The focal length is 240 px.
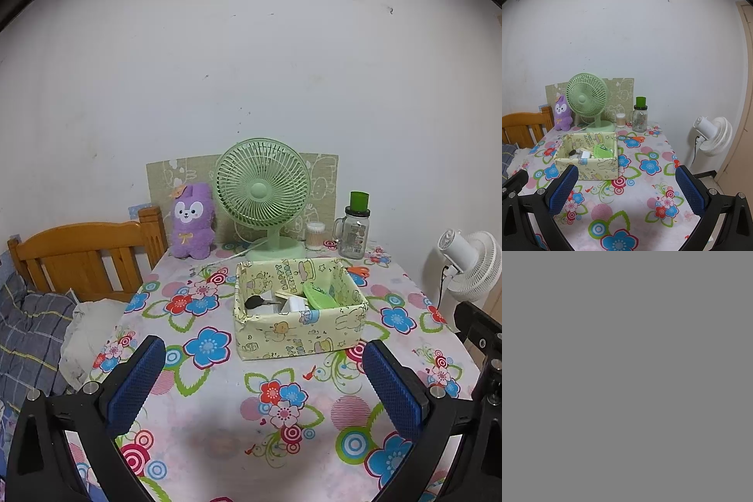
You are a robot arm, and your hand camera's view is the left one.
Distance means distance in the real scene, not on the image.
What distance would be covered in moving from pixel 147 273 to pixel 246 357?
2.057 ft

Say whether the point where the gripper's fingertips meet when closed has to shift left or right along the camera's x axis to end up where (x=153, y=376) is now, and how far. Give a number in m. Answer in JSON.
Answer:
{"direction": "left", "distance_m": 0.052}

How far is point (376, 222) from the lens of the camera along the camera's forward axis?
2.426 feet

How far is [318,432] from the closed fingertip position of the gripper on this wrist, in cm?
22.4

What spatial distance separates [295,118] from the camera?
0.61 meters

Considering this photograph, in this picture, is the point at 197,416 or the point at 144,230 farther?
the point at 144,230

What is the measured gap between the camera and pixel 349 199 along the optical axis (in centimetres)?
71.0

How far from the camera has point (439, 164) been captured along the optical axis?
0.62m

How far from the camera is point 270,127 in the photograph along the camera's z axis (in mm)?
628

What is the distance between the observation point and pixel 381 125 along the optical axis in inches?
23.46

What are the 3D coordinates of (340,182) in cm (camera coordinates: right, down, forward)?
(27.7, -21.9, 69.0)

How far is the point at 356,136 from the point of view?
62.3cm

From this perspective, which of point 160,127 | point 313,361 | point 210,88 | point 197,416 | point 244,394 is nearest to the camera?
point 197,416

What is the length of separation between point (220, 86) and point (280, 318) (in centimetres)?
64.7

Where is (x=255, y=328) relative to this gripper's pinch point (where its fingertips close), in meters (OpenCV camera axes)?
(-0.001, 0.060, 0.185)

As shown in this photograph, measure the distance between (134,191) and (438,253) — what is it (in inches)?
47.09

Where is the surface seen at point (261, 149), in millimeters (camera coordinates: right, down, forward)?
(20, -212, 466)

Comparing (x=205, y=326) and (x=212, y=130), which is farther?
(x=212, y=130)

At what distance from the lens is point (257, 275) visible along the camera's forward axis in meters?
0.45

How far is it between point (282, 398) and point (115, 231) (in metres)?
0.74

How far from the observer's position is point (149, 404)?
272 mm

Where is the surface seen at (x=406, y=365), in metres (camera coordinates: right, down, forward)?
(0.258, 0.186, 0.297)

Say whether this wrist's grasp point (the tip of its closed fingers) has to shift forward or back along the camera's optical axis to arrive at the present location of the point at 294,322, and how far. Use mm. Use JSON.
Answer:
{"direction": "forward", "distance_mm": 180}

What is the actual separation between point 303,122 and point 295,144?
76mm

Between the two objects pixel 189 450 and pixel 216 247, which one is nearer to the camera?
pixel 189 450

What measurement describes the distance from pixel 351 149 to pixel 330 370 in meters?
0.63

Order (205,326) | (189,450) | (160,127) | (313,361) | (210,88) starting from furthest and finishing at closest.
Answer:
(160,127), (210,88), (205,326), (313,361), (189,450)
